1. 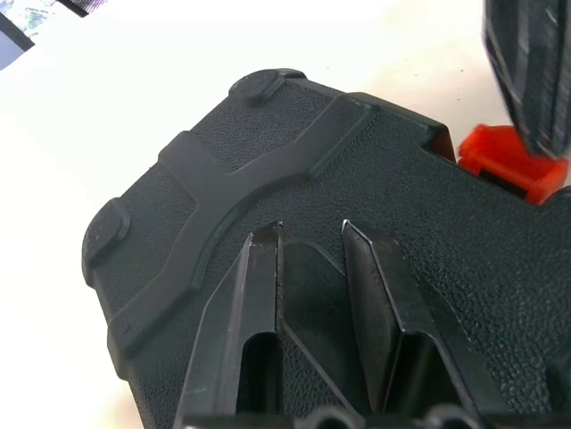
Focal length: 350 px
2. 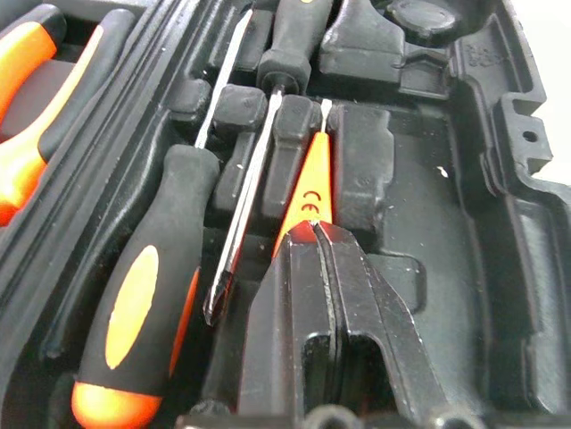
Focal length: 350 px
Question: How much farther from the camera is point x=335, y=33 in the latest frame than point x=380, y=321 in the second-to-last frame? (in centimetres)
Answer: 8.3

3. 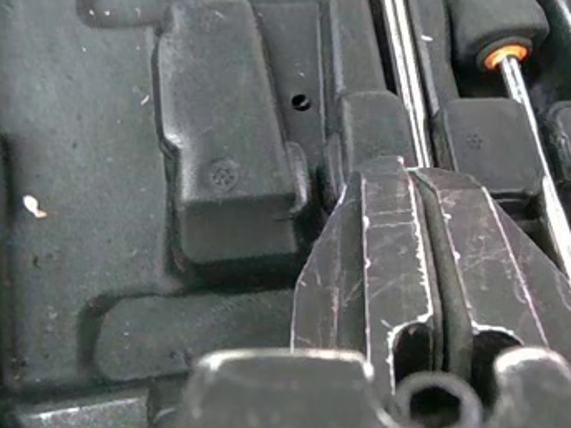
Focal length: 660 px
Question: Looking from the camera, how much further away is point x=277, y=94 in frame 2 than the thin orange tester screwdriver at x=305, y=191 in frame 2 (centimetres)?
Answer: 2.4

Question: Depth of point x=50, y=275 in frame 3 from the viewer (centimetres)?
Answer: 12.0

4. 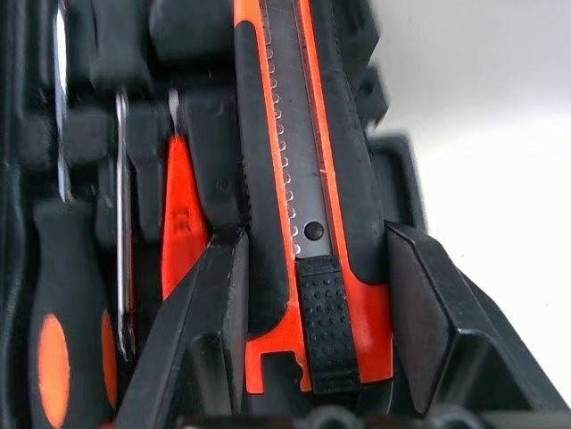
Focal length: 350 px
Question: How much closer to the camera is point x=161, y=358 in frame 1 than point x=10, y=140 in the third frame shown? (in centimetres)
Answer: 2.3

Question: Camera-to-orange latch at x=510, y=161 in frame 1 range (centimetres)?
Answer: 10.3

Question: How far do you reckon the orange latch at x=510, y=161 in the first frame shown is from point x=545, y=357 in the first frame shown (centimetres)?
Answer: 5.5

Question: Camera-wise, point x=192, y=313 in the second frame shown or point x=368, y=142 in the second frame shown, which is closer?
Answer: point x=192, y=313 in the second frame shown

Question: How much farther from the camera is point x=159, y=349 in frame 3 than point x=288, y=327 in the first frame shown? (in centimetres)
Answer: 2.3

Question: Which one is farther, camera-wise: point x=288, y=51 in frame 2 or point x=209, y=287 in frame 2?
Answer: point x=288, y=51 in frame 2

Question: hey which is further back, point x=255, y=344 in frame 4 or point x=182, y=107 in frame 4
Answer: point x=182, y=107 in frame 4

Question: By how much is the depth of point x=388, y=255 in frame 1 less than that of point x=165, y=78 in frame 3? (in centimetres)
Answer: 3.8

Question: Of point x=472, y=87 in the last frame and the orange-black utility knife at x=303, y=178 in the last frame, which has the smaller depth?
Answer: orange-black utility knife at x=303, y=178 in the last frame

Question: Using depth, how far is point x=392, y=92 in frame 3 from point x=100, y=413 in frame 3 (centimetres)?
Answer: 7.4

